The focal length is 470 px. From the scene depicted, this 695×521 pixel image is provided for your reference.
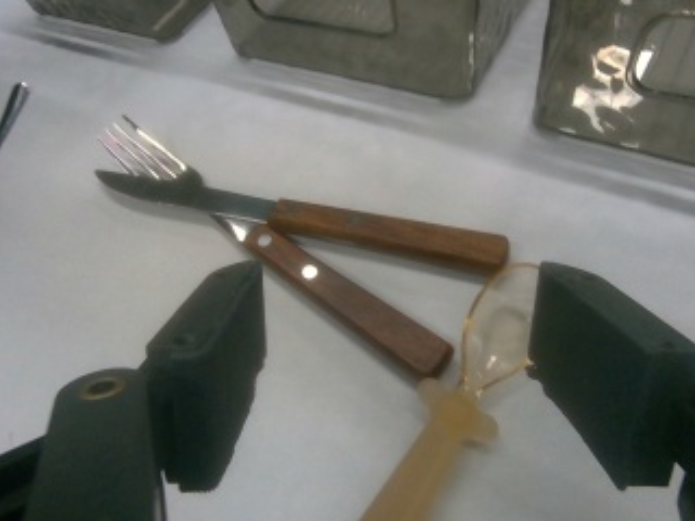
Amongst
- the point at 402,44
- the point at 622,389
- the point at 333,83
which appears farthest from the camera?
the point at 333,83

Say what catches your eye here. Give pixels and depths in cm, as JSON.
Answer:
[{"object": "fork", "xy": [352, 302], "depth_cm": 17.1}, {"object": "translucent amber plastic spoon", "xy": [487, 348], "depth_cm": 16.4}, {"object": "knife", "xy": [331, 222], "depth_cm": 19.3}]

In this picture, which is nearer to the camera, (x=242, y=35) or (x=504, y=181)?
(x=504, y=181)

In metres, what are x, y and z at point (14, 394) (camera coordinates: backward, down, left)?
(-0.190, 0.054, 0.134)

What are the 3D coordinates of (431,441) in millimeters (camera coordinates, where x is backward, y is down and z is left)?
(-146, 56, -26)

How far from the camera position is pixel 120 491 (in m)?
0.048

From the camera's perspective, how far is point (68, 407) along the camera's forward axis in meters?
0.061

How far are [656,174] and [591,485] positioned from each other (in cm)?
12.6

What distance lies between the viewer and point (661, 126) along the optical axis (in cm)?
17.8

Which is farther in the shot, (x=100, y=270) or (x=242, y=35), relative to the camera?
(x=242, y=35)

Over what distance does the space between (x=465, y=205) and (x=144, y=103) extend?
0.201m

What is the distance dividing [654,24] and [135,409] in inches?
7.22

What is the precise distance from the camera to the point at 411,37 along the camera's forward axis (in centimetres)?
21.0

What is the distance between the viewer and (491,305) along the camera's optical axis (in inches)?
6.79

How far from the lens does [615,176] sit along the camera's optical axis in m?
0.192

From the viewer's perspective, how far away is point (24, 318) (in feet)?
0.690

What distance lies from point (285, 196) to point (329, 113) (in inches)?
2.20

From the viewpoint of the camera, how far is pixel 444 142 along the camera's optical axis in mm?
219
